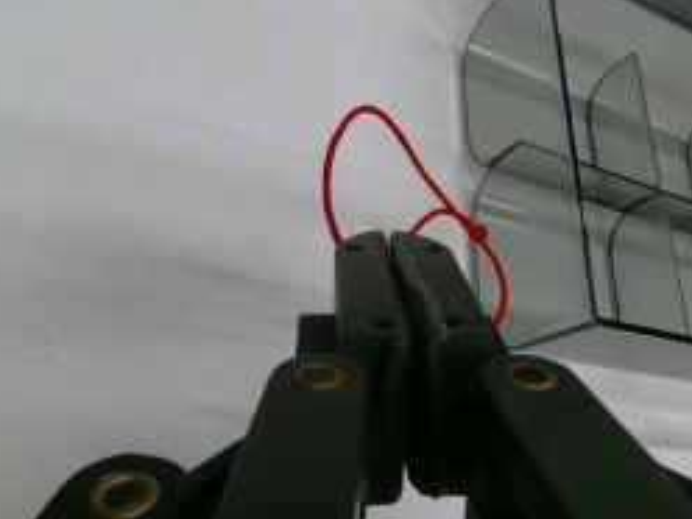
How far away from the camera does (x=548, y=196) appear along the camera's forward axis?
0.207m

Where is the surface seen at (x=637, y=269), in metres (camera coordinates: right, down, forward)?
(0.099, 0.003, 0.206)

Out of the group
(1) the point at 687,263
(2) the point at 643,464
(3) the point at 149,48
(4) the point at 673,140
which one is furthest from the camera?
(4) the point at 673,140

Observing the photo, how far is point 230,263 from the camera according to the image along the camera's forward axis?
15.6cm

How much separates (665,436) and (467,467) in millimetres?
154

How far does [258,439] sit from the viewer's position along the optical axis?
63 millimetres

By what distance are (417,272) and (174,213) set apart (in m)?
0.079

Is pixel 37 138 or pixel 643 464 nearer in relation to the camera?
pixel 643 464

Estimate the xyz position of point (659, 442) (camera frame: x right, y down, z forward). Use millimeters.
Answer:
(105, 61, 200)

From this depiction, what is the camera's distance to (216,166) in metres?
0.164

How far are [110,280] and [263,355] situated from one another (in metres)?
0.041

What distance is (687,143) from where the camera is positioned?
10.43 inches

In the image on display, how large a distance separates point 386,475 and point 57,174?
109mm

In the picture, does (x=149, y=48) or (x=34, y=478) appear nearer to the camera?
(x=34, y=478)

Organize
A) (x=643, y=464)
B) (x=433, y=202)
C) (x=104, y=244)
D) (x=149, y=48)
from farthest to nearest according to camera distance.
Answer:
(x=433, y=202) > (x=149, y=48) > (x=104, y=244) > (x=643, y=464)

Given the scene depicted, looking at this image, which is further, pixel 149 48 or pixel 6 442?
pixel 149 48

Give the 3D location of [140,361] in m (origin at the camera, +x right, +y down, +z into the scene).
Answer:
(-0.047, 0.024, 0.138)

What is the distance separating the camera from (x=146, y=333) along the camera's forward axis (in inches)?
5.53

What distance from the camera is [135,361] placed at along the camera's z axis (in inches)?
5.41

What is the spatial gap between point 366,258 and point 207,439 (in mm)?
62

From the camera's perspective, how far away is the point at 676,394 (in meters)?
0.211

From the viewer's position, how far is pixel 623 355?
16.9 cm

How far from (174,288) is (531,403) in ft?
0.329
